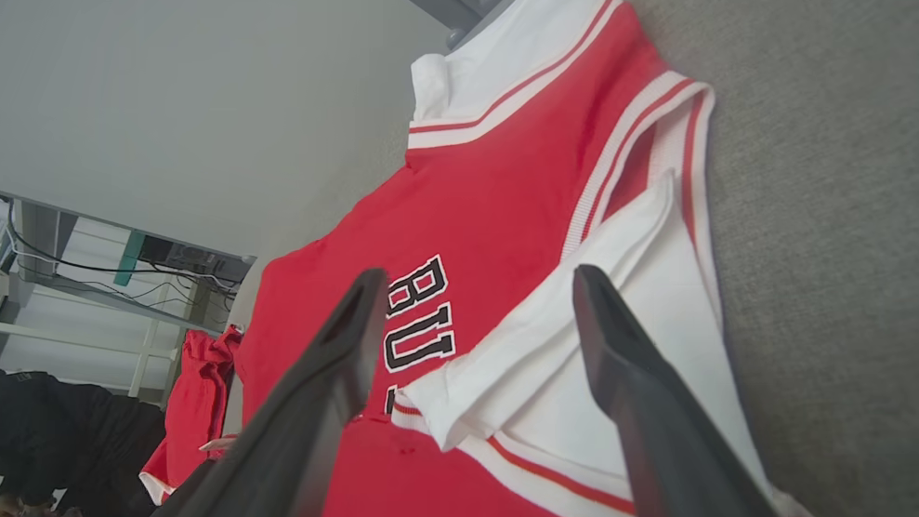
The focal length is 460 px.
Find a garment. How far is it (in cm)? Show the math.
Position in the image: (56, 434)
Edges: (22, 498), (52, 376)
Size in pixels = √((52 - 22)² + (498 - 376)²) = 126 px
Actual size ≈ 29.5 cm
Depth = focal length · actual size / size in pixels = 460 · 29.5 / 126 = 107.7 cm
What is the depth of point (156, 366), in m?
2.10
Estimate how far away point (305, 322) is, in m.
0.36
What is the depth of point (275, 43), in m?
0.68
